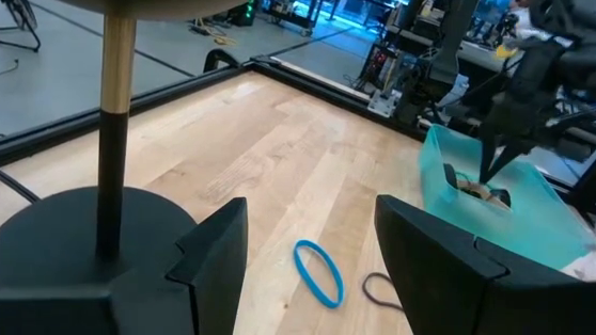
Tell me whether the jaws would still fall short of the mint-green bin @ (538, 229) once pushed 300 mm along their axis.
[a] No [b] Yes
a

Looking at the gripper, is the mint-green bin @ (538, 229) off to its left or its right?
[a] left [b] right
b

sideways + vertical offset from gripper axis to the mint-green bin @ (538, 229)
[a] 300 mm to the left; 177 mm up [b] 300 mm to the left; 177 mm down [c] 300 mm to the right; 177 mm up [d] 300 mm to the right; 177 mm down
d

